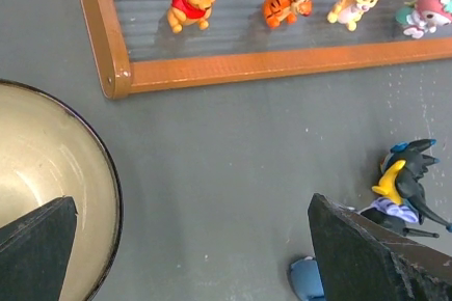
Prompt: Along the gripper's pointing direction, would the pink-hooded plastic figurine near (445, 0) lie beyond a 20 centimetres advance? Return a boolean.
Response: True

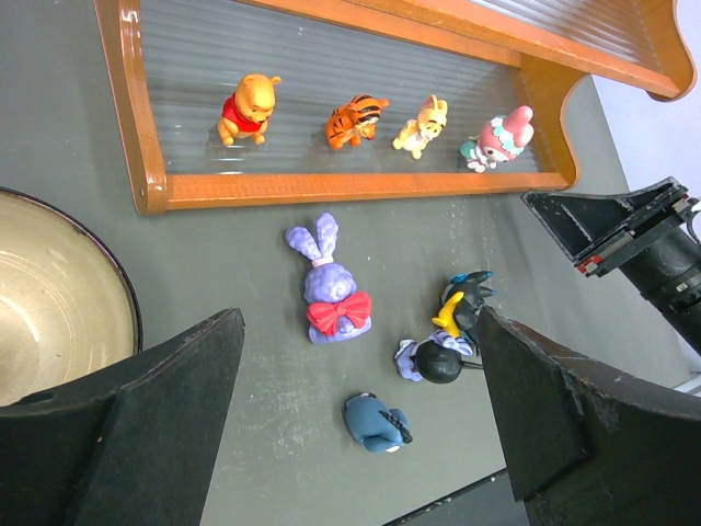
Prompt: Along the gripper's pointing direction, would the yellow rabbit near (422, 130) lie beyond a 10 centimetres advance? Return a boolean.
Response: True

